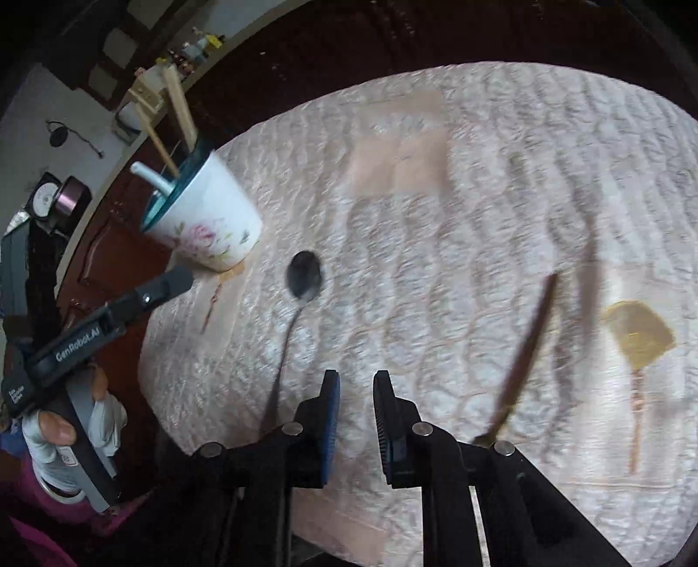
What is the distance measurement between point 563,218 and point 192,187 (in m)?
0.326

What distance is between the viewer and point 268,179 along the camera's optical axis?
1.112ft

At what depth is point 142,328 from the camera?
3.265ft

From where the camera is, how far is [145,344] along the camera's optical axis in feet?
1.147

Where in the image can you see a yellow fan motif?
(639, 336)

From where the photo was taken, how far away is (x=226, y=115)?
2.703 ft

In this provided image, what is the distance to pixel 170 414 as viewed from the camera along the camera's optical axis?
257 millimetres

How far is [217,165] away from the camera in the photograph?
22.6 cm

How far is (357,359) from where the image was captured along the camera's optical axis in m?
0.181

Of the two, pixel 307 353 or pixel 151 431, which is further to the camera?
pixel 151 431

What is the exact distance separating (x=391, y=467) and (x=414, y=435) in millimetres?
13

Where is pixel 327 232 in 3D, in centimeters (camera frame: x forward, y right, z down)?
(24.3, -2.4, -7.0)

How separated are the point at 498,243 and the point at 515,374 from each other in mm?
92

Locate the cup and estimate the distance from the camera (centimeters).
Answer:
(214, 218), 25.1 centimeters

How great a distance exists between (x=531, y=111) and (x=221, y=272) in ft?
1.315

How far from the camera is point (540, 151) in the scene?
0.558 feet

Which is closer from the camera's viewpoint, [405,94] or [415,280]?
[415,280]

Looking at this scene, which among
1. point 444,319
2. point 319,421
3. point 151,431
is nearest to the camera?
point 319,421

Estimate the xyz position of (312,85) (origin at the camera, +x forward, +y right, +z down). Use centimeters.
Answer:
(69.4, -14.7, -78.2)
